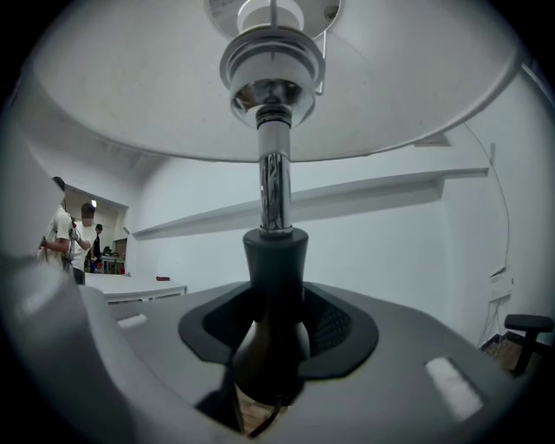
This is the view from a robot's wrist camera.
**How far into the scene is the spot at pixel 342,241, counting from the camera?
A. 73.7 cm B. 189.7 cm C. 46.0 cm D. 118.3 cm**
A

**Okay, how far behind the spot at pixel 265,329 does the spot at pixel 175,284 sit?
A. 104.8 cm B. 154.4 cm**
A

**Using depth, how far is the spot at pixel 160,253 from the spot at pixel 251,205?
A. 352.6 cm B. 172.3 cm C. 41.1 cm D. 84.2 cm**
B

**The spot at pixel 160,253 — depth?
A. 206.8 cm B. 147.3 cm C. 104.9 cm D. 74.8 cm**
B

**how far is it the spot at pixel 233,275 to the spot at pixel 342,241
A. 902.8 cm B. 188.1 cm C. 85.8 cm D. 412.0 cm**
C

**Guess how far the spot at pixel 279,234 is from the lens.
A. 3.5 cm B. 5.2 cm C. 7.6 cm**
C

